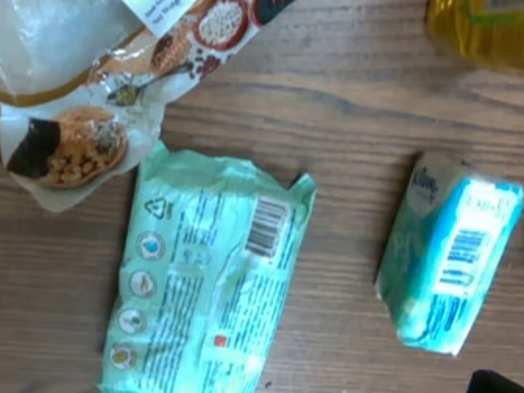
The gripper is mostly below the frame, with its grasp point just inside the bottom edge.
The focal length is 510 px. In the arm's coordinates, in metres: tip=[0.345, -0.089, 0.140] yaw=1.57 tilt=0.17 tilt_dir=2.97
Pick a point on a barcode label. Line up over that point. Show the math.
Barcode label: at (270, 219)
Spot straight below the gripper: (205, 208)
Offset right in the image ≈ 0.028 m
Offset up in the image ≈ -0.005 m
Image right, in the arm's axes = (cos(yaw), sin(yaw)) = (cos(1.57), sin(1.57)) = (0.001, 1.000)
Image up, in the arm's axes = (-sin(yaw), cos(yaw)) = (-1.000, 0.001)
Move = offset right × image right + offset up × image up = 0.028 × (0.001, 1.000) + (-0.005) × (-1.000, 0.001) = (0.005, 0.028) m
Goal = tip + move = (0.345, -0.089) + (0.005, 0.028) = (0.350, -0.061) m
Distance to move = √(0.005² + 0.028²) = 0.028 m
Lined up already (within 0.02 m)? 0.028 ≥ 0.02, so no
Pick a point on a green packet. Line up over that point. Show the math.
Green packet: at (219, 222)
Spot straight below the gripper: (205, 208)
Offset right in the image ≈ 0.006 m
Offset up in the image ≈ -0.007 m
Image right, in the arm's axes = (cos(yaw), sin(yaw)) = (cos(1.57), sin(1.57)) = (0.001, 1.000)
Image up, in the arm's axes = (-sin(yaw), cos(yaw)) = (-1.000, 0.001)
Move = offset right × image right + offset up × image up = 0.006 × (0.001, 1.000) + (-0.007) × (-1.000, 0.001) = (0.007, 0.006) m
Goal = tip + move = (0.345, -0.089) + (0.007, 0.006) = (0.352, -0.083) m
Distance to move = √(0.007² + 0.006²) = 0.009 m
Lined up already (within 0.02 m)? 0.009 < 0.02, so yes
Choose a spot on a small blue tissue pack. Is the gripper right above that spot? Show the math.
Small blue tissue pack: at (460, 205)
Spot straight below the gripper: (205, 208)
Offset right in the image ≈ 0.095 m
Offset up in the image ≈ 0.009 m
Image right, in the arm's axes = (cos(yaw), sin(yaw)) = (cos(1.57), sin(1.57)) = (0.001, 1.000)
Image up, in the arm's axes = (-sin(yaw), cos(yaw)) = (-1.000, 0.001)
Move = offset right × image right + offset up × image up = 0.095 × (0.001, 1.000) + 0.009 × (-1.000, 0.001) = (-0.009, 0.095) m
Goal = tip + move = (0.345, -0.089) + (-0.009, 0.095) = (0.336, 0.006) m
Distance to move = √((-0.009)² + 0.095²) = 0.095 m
Lined up (within 0.02 m)? 0.095 ≥ 0.02, so no
